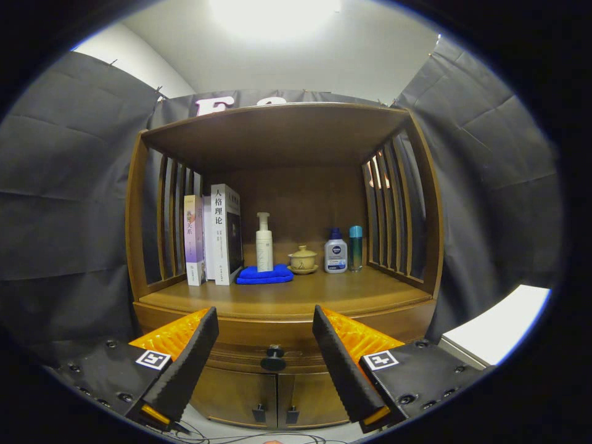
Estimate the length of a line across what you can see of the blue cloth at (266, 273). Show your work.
Actual span ≈ 12.4 cm
Endpoints: (239, 276), (292, 272)
Span in pixels = √((292 − 239)² + (276 − 272)²) = 53 px
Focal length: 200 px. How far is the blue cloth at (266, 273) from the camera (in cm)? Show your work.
Distance = focal length × actual span / span in pixels = 200 × 12.4 / 53 = 46.8 cm
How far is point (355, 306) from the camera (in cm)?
27.8
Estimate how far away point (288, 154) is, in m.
0.52
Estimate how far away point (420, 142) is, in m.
0.25
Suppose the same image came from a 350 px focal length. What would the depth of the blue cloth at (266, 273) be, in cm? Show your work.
Distance = focal length × actual span / span in pixels = 350 × 12.4 / 53 = 81.9 cm
